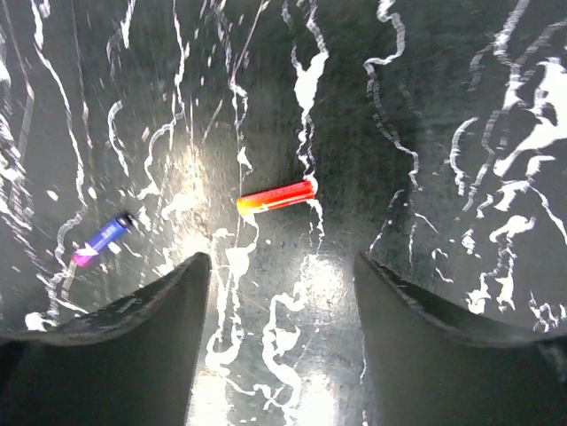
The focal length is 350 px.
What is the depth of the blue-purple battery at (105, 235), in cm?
21.8
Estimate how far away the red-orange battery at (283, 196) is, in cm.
20.3
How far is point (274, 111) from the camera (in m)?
0.185
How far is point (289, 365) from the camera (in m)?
0.231
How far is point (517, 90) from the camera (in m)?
0.170
